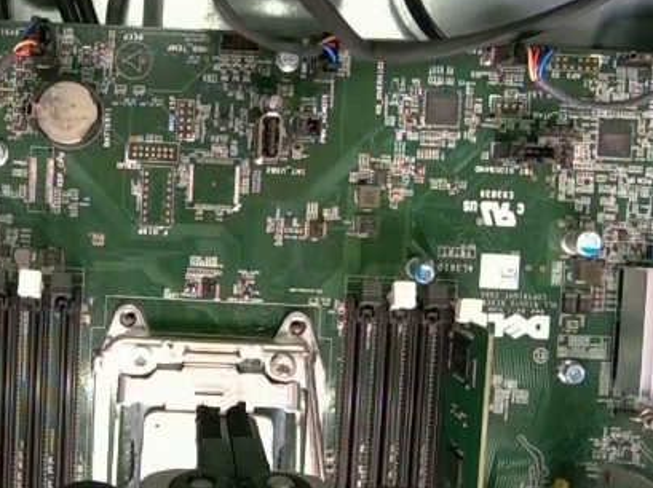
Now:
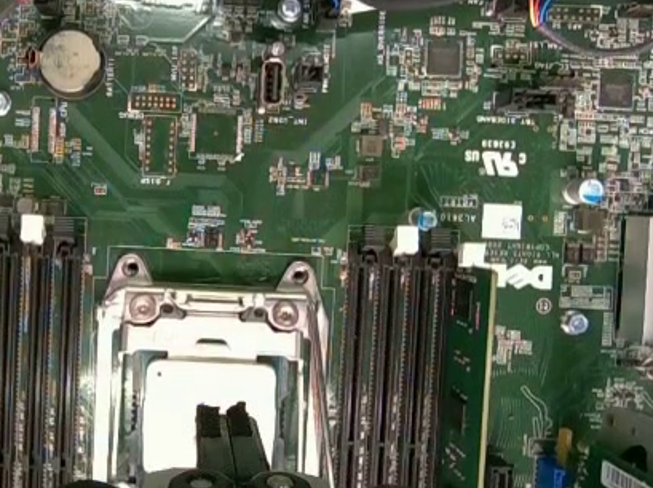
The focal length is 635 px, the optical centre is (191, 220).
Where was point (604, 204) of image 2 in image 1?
[602, 255]
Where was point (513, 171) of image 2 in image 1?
[511, 221]
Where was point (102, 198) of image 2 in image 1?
[100, 248]
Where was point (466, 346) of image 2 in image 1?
[463, 402]
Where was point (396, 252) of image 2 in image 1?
[394, 307]
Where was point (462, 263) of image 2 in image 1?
[459, 319]
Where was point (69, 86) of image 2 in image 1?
[66, 138]
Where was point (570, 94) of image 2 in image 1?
[569, 145]
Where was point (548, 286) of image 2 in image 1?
[545, 335]
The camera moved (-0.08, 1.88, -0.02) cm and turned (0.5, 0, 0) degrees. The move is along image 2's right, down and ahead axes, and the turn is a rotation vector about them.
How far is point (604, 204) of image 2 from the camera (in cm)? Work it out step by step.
In image 1: (602, 255)
Lens distortion: small
Without the rotation = (602, 255) rotated by (-0.5, 0, 0) degrees = (602, 261)
Shift in y = 261 − 204 = 57 px
Pixels from centre = 261 − 220 = 41 px
Depth = (focal length × move down − pixels from centre × move ahead) / shift = (635 × 1.88 − 41 × (-0.02)) / 57 = (1193.8 − (-0.82)) / 57 = 1194.62 / 57 = 21.0 cm
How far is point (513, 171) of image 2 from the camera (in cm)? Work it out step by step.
In image 1: (511, 221)
Lens distortion: small
Without the rotation = (511, 221) rotated by (-0.5, 0, 0) degrees = (511, 227)
Shift in y = 227 − 171 = 56 px
Pixels from centre = 227 − 220 = 7 px
Depth = (focal length × move down − pixels from centre × move ahead) / shift = (635 × 1.88 − 7 × (-0.02)) / 56 = (1193.8 − (-0.14)) / 56 = 1193.94 / 56 = 21.3 cm
